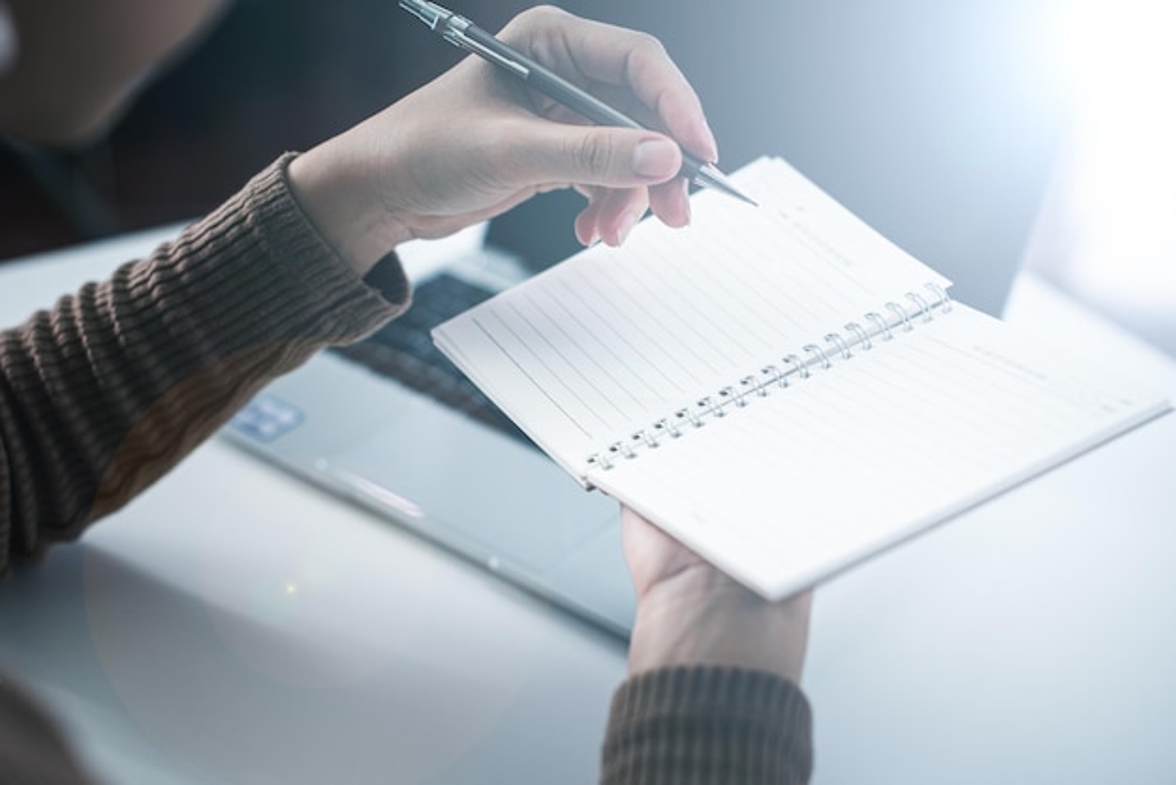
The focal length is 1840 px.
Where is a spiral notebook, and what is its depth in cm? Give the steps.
Pixel: (778, 384)
Endpoints: (434, 333), (1161, 412)
Span in the image = sqrt((1161 - 434)**2 + (412 - 333)**2) = 731 px
Actual span ~ 25.3 cm
Distance from the camera = focal length * actual span / span in the image = 1840 * 25.3 / 731 = 63.7 cm
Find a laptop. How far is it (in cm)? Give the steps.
Pixel: (444, 444)
Endpoints: (327, 350), (632, 624)
Span in the image = sqrt((632 - 327)**2 + (624 - 350)**2) = 410 px
Actual span ~ 17.7 cm
Distance from the camera = focal length * actual span / span in the image = 1840 * 17.7 / 410 = 79.4 cm
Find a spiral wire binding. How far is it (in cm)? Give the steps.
Pixel: (780, 372)
Endpoints: (588, 462), (945, 293)
Span in the image = sqrt((945 - 588)**2 + (462 - 293)**2) = 395 px
Actual span ~ 13.7 cm
Distance from the camera = focal length * actual span / span in the image = 1840 * 13.7 / 395 = 63.8 cm
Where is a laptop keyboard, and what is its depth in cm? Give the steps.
Pixel: (425, 357)
Endpoints: (401, 314), (530, 446)
Span in the image = sqrt((530 - 401)**2 + (446 - 314)**2) = 185 px
Actual span ~ 8.3 cm
Distance from the camera = focal length * actual span / span in the image = 1840 * 8.3 / 185 = 82.6 cm
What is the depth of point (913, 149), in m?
0.70
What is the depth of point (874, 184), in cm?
68.3
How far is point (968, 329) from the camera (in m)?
0.64
